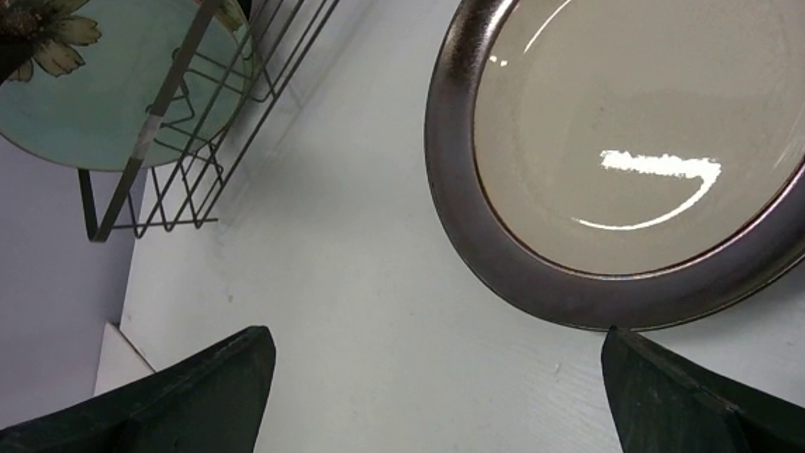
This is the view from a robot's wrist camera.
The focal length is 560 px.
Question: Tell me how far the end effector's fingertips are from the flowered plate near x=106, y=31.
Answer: Around 416 millimeters, I'd say.

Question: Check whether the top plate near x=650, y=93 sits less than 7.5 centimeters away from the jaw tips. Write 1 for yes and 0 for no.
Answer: 0

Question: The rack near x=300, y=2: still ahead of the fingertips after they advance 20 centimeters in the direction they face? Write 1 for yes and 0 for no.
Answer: 1

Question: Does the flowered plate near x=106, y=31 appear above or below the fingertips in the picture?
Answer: In the picture, the flowered plate near x=106, y=31 is above the fingertips.

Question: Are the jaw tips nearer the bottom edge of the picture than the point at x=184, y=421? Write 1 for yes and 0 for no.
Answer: 0.

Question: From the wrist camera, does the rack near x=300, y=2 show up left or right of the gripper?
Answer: Left, that's it.

